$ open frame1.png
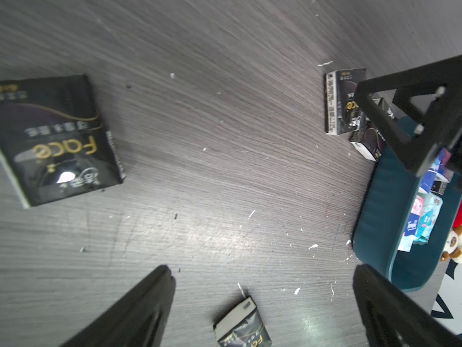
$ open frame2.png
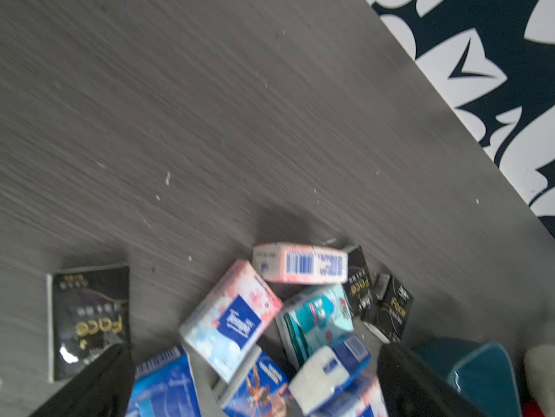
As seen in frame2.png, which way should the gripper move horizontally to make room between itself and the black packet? Right.
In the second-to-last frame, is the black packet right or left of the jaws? Left.
